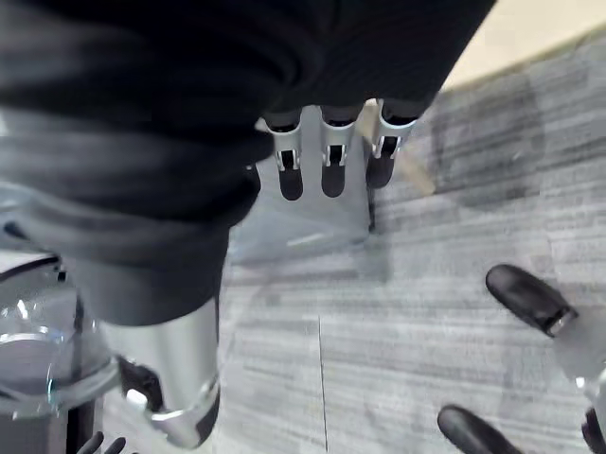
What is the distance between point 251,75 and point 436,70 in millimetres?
52

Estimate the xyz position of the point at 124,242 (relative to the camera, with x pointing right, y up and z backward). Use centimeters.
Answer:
(-3.5, 0.0, -6.4)

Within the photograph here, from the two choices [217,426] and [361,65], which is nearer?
[361,65]

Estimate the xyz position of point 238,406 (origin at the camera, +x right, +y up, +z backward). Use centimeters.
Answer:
(-15.1, -49.6, -90.1)

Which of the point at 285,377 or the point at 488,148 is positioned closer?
the point at 488,148

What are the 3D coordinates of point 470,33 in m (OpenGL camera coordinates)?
(0.042, 0.049, -0.069)

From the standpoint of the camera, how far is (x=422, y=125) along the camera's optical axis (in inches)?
23.36

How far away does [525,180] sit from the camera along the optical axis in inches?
19.77

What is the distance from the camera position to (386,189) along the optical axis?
0.62 meters

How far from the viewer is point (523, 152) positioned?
50.7cm

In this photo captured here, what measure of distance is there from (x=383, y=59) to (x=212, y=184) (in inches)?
1.98

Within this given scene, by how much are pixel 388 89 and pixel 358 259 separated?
1.913 feet

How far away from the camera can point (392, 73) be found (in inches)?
3.04

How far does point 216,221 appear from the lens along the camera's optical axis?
7.1 cm

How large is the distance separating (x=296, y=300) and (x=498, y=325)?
0.41 metres

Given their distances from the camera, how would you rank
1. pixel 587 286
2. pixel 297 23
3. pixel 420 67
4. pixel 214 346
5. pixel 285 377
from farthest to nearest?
pixel 285 377
pixel 587 286
pixel 214 346
pixel 420 67
pixel 297 23

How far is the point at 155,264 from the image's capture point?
70 millimetres

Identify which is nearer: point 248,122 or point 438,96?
point 248,122

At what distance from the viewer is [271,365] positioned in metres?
0.81

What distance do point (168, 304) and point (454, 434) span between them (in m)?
0.63

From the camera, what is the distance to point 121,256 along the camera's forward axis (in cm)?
6.7

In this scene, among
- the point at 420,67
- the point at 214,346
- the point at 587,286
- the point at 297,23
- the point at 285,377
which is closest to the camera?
the point at 297,23

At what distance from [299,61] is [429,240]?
575 millimetres
